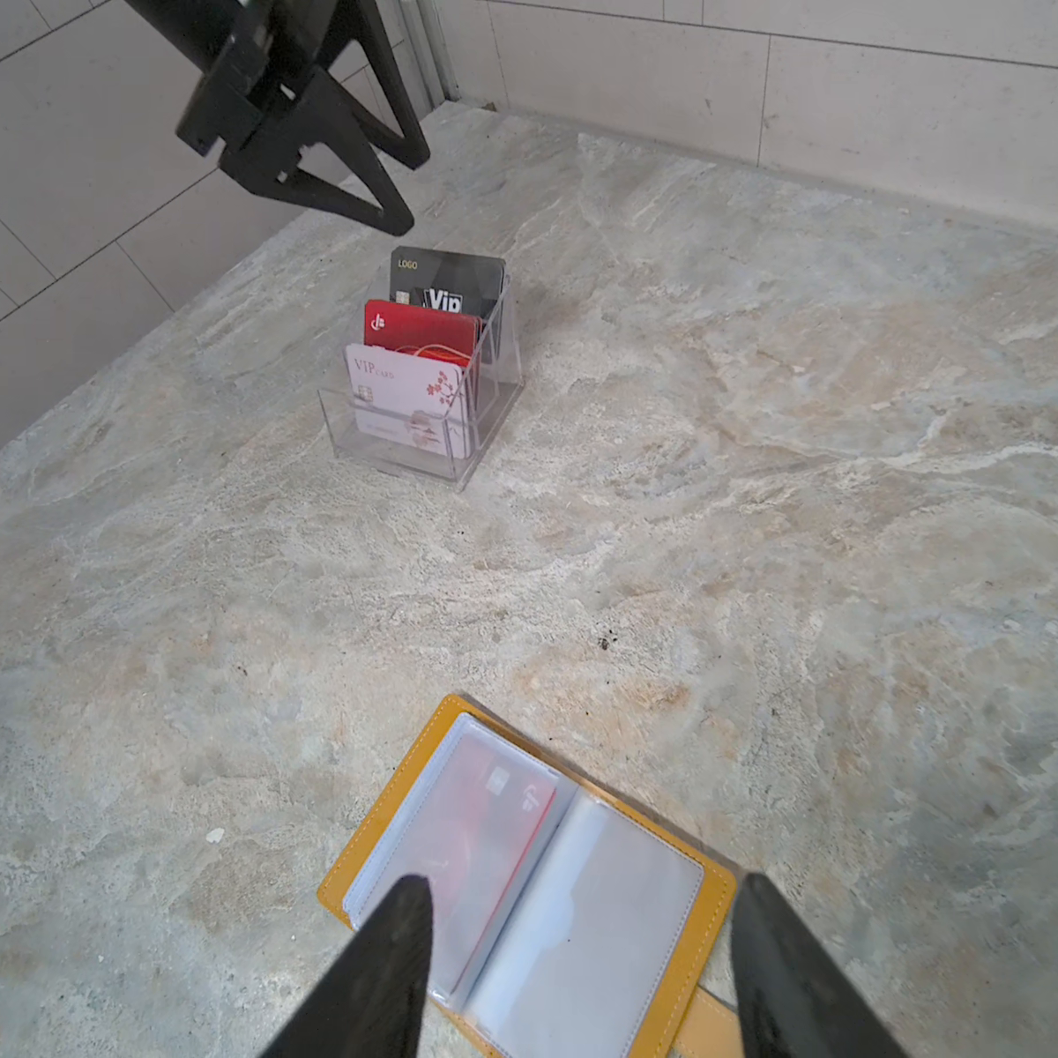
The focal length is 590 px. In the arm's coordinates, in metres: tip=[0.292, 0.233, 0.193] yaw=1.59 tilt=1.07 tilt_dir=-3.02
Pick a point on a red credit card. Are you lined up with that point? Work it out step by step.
Red credit card: pixel (487, 825)
Spot straight below the gripper: (643, 963)
Offset right in the picture ≈ -0.066 m
Offset up in the picture ≈ 0.049 m
Picture right, in the arm's axes = (cos(yaw), sin(yaw)) = (cos(1.59), sin(1.59)) = (-0.019, 1.000)
Picture up, in the arm's axes = (-sin(yaw), cos(yaw)) = (-1.000, -0.019)
Move = offset right * picture right + offset up * picture up = -0.066 * (-0.019, 1.000) + 0.049 * (-1.000, -0.019) = (-0.048, -0.067) m
Target = tip + move = (0.292, 0.233) + (-0.048, -0.067) = (0.244, 0.166) m
Distance to move = sqrt((-0.048)^2 + (-0.067)^2) = 0.082 m
Lined up (within 0.02 m)? 0.082 >= 0.02, so no
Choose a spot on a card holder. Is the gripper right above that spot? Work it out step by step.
Card holder: pixel (606, 915)
Spot straight below the gripper: (643, 963)
Offset right in the picture ≈ -0.014 m
Offset up in the picture ≈ 0.015 m
Picture right, in the arm's axes = (cos(yaw), sin(yaw)) = (cos(1.59), sin(1.59)) = (-0.019, 1.000)
Picture up, in the arm's axes = (-sin(yaw), cos(yaw)) = (-1.000, -0.019)
Move = offset right * picture right + offset up * picture up = -0.014 * (-0.019, 1.000) + 0.015 * (-1.000, -0.019) = (-0.015, -0.014) m
Target = tip + move = (0.292, 0.233) + (-0.015, -0.014) = (0.277, 0.219) m
Distance to move = sqrt((-0.015)^2 + (-0.014)^2) = 0.021 m
Lined up (within 0.02 m)? 0.021 >= 0.02, so no
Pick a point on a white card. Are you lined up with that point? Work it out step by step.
White card: pixel (405, 393)
Spot straight below the gripper: (643, 963)
Offset right in the picture ≈ -0.127 m
Offset up in the picture ≈ 0.290 m
Picture right, in the arm's axes = (cos(yaw), sin(yaw)) = (cos(1.59), sin(1.59)) = (-0.019, 1.000)
Picture up, in the arm's axes = (-sin(yaw), cos(yaw)) = (-1.000, -0.019)
Move = offset right * picture right + offset up * picture up = -0.127 * (-0.019, 1.000) + 0.290 * (-1.000, -0.019) = (-0.288, -0.133) m
Target = tip + move = (0.292, 0.233) + (-0.288, -0.133) = (0.004, 0.100) m
Distance to move = sqrt((-0.288)^2 + (-0.133)^2) = 0.317 m
Lined up (within 0.02 m)? 0.317 >= 0.02, so no
